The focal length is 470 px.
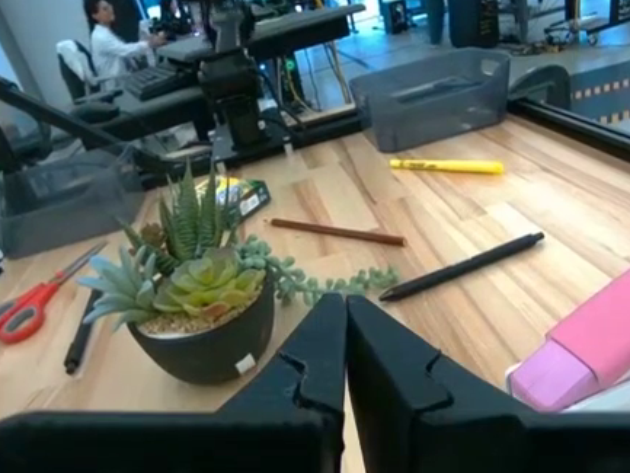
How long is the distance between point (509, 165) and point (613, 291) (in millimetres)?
317

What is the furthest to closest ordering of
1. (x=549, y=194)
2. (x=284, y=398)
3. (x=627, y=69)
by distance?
1. (x=627, y=69)
2. (x=549, y=194)
3. (x=284, y=398)

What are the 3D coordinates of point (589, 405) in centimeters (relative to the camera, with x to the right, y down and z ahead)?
(13.0, 8.0, 22.7)

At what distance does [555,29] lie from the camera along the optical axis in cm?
462.9

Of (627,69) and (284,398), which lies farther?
(627,69)

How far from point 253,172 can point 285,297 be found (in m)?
0.352

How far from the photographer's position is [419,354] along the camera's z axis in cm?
7.6

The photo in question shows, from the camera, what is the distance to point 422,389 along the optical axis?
0.212ft

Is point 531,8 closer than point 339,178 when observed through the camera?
No

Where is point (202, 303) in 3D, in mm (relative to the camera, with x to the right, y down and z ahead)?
(-67, 40, 283)

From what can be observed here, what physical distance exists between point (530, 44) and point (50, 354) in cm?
535.6

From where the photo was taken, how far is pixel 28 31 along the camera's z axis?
506.2 cm

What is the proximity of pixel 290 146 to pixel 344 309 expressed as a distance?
65.2cm

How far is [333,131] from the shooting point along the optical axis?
743 mm

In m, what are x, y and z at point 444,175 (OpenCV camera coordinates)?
(0.146, -0.069, 0.538)

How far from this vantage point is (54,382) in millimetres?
369

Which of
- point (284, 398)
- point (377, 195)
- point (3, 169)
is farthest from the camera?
point (3, 169)

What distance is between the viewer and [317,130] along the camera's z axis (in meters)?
0.749

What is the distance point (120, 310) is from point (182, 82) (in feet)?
3.095

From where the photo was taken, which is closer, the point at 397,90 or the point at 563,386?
the point at 563,386

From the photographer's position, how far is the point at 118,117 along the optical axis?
3.294 ft

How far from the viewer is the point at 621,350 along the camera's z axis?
21.5 cm

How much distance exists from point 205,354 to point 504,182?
355 millimetres
